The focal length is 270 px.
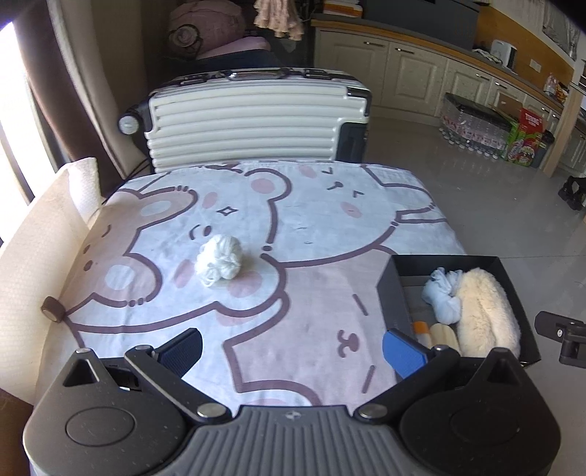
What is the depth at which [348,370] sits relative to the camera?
0.30 metres

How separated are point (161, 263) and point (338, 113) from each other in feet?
1.47

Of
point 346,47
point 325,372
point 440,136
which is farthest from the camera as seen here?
point 440,136

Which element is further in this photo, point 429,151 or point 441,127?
point 441,127

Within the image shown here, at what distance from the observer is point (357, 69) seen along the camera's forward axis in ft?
3.52

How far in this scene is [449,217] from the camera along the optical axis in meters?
0.78

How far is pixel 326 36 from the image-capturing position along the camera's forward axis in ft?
3.05

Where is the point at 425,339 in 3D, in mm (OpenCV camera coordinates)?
(158, 85, 288)

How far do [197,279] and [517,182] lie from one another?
1.56 metres

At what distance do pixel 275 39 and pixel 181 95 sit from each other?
0.71 meters

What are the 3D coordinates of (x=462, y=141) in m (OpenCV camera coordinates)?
(0.901, -0.670, 1.125)

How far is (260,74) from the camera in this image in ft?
1.54

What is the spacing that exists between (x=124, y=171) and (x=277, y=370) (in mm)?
579

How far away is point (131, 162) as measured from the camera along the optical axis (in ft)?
1.80

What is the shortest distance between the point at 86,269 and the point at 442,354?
0.53 m

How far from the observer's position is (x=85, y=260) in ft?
1.35

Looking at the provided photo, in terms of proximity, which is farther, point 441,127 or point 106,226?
point 441,127

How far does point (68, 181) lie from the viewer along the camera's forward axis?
1.232 ft

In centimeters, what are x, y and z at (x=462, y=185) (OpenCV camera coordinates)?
(68.9, -33.5, 92.0)

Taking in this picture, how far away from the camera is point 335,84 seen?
46.9 cm

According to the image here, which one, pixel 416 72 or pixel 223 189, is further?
pixel 416 72

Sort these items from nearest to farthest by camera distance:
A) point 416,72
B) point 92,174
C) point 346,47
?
1. point 92,174
2. point 346,47
3. point 416,72

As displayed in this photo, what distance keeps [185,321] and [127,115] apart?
0.46m
